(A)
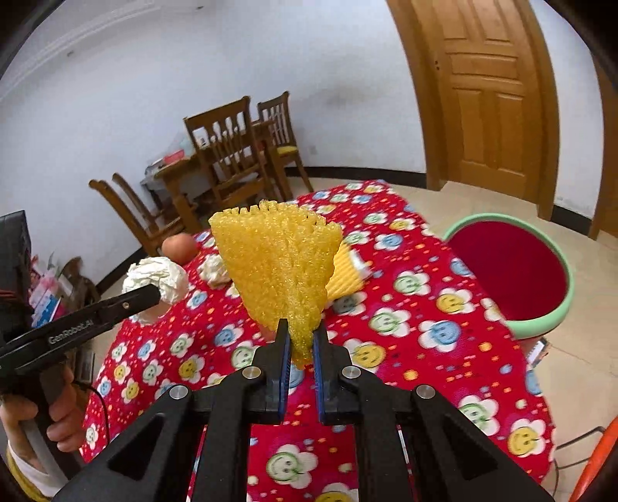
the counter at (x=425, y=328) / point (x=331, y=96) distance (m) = 1.99
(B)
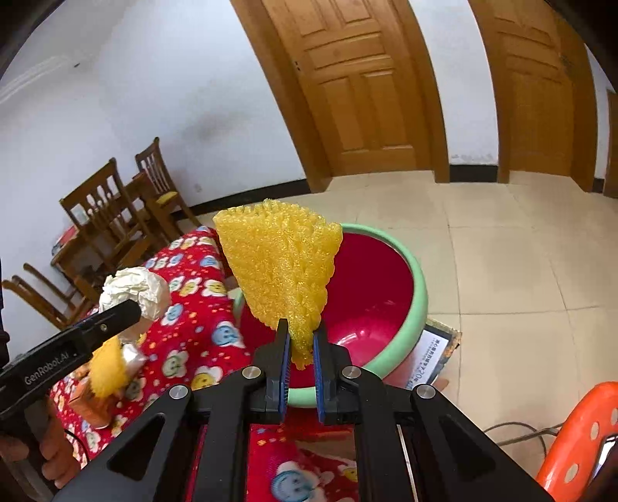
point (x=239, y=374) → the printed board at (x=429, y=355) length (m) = 0.42
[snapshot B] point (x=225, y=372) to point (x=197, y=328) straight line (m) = 0.08
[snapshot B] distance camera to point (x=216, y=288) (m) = 0.29
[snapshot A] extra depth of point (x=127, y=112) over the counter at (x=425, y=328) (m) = 1.29
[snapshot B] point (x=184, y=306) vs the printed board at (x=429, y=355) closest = point (x=184, y=306)
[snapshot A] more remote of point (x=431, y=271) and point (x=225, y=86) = point (x=225, y=86)
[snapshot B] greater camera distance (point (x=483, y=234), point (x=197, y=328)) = point (x=483, y=234)
